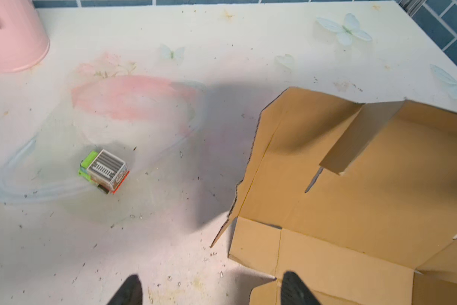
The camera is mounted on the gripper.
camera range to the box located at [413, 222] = 23.8 centimeters
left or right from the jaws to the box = right
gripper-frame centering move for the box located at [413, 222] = 19.5 centimeters right / 8.6 centimeters down
